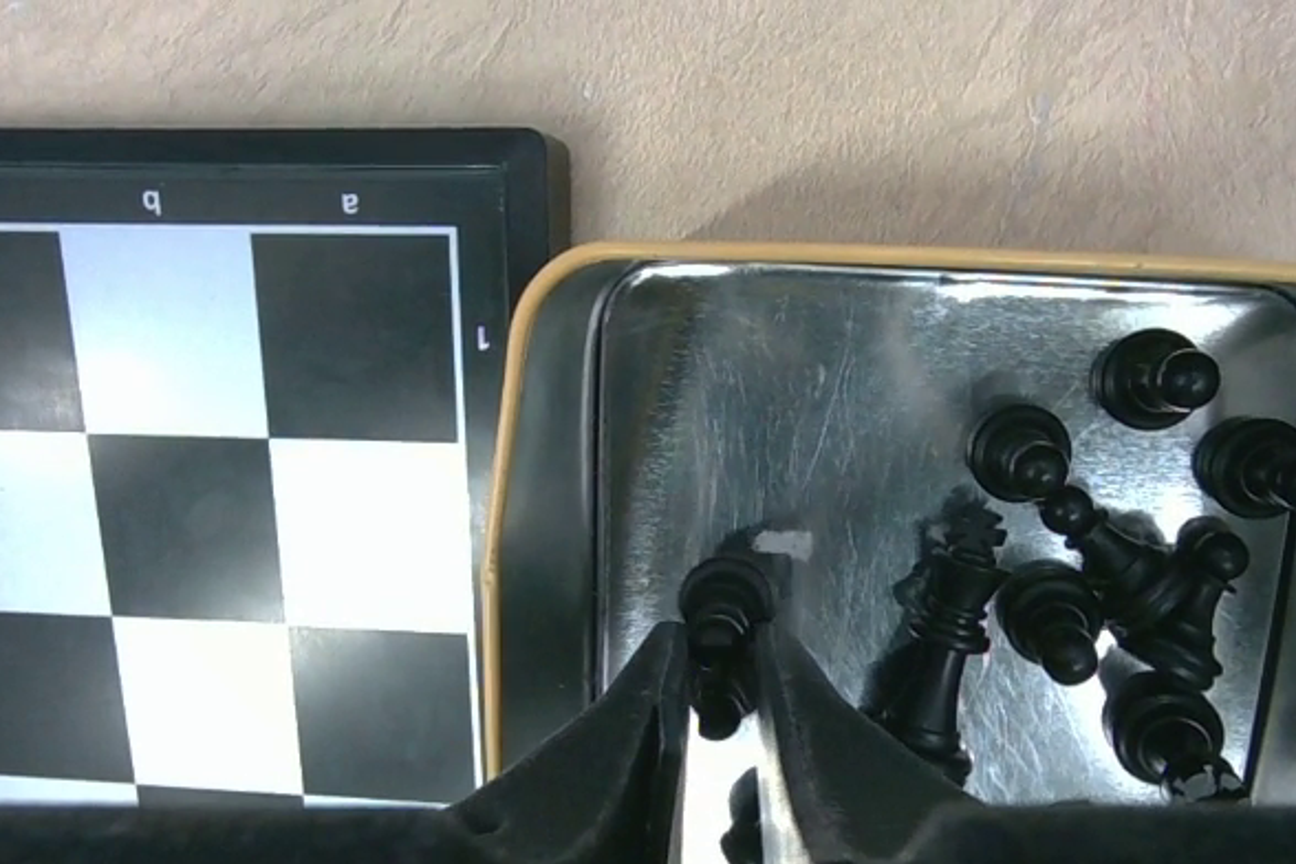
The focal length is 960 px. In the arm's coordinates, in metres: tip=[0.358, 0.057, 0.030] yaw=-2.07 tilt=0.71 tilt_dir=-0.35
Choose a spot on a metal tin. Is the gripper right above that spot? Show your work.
Metal tin: pixel (750, 384)
Where the gripper would land: (721, 642)
Gap right in the image ≈ 0.004 m
Gap up in the image ≈ 0.040 m
Image right, in the arm's axes = (cos(yaw), sin(yaw)) = (cos(-2.07), sin(-2.07)) = (-0.479, -0.878)
Image up, in the arm's axes = (-sin(yaw), cos(yaw)) = (0.878, -0.479)
Move = gap right × image right + gap up × image up = 0.004 × (-0.479, -0.878) + 0.040 × (0.878, -0.479) = (0.033, -0.023) m
Goal = tip + move = (0.358, 0.057) + (0.033, -0.023) = (0.391, 0.034) m
Distance to move = √(0.033² + (-0.023)²) = 0.040 m
Lined up (within 0.02 m)? 0.040 ≥ 0.02, so no
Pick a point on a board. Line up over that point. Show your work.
Board: pixel (146, 336)
Where the gripper would land: (721, 642)
Gap right in the image ≈ -0.091 m
Gap up in the image ≈ 0.047 m
Image right, in the arm's axes = (cos(yaw), sin(yaw)) = (cos(-2.07), sin(-2.07)) = (-0.479, -0.878)
Image up, in the arm's axes = (-sin(yaw), cos(yaw)) = (0.878, -0.479)
Move = gap right × image right + gap up × image up = -0.091 × (-0.479, -0.878) + 0.047 × (0.878, -0.479) = (0.085, 0.057) m
Goal = tip + move = (0.358, 0.057) + (0.085, 0.057) = (0.443, 0.114) m
Distance to move = √(0.085² + 0.057²) = 0.102 m
Lined up before moving (within 0.02 m)? 0.102 ≥ 0.02, so no
